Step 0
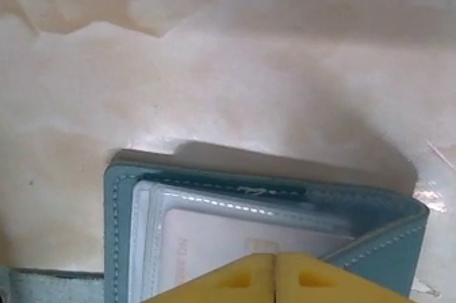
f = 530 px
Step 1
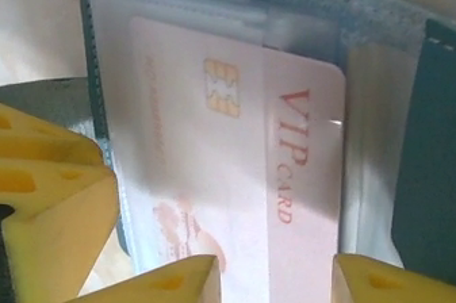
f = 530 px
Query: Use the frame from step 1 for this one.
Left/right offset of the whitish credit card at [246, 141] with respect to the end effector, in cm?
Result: left 0.6
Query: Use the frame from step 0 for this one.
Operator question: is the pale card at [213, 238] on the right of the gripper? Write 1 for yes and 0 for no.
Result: 0
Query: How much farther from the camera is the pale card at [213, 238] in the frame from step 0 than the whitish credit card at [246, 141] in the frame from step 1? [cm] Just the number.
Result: 3.9
